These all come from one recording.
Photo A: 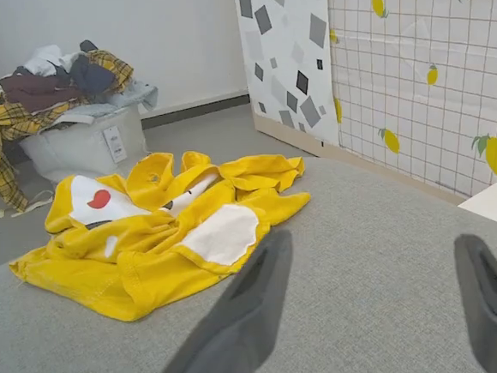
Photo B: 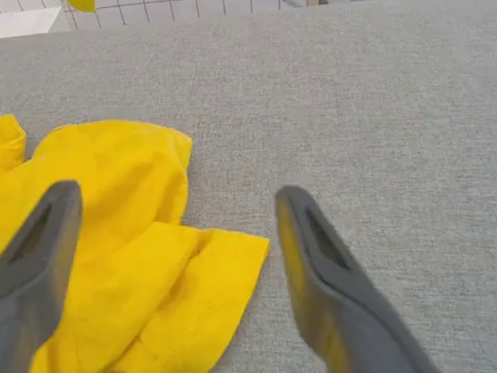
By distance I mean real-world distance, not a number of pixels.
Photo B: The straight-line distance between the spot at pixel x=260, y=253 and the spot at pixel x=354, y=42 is 195 millimetres.
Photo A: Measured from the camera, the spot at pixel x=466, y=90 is 883 millimetres away.
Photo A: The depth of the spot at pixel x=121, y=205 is 439 millimetres.
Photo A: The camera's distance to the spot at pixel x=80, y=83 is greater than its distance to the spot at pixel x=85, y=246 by 1003 millimetres.
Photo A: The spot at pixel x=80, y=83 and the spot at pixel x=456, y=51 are 1080 millimetres apart.
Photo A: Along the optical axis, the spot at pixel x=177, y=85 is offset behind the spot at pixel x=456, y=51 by 1205 millimetres.
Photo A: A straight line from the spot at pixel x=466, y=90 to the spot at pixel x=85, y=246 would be 831 millimetres long.
